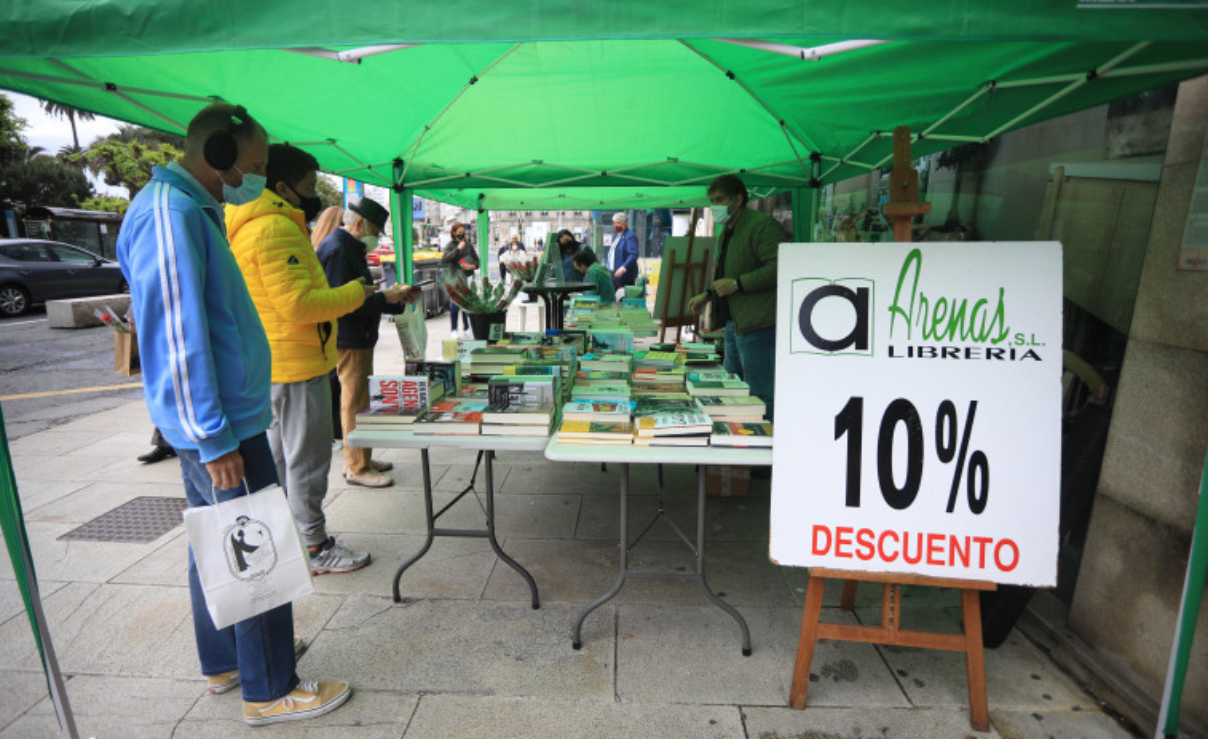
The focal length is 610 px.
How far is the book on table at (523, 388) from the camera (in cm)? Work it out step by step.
Edges: (487, 390), (559, 390)
Physical size ≈ 30.2 cm
Size in the image = 559 - 487 = 72 px
Depth = focal length * physical size / size in the image = 610 * 30.2 / 72 = 255.9 cm
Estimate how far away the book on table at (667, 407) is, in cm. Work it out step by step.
Edges: (634, 410), (696, 404)
Physical size ≈ 27.8 cm
Size in the image = sqrt((696 - 634)^2 + (410 - 404)^2) = 62 px
Depth = focal length * physical size / size in the image = 610 * 27.8 / 62 = 273.5 cm
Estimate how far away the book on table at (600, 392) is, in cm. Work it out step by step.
Edges: (571, 392), (630, 392)
Physical size ≈ 27.9 cm
Size in the image = 630 - 571 = 59 px
Depth = focal length * physical size / size in the image = 610 * 27.9 / 59 = 288.5 cm
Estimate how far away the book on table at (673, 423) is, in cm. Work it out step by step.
Edges: (634, 424), (712, 421)
Physical size ≈ 29.7 cm
Size in the image = sqrt((712 - 634)^2 + (424 - 421)^2) = 78 px
Depth = focal length * physical size / size in the image = 610 * 29.7 / 78 = 232.3 cm
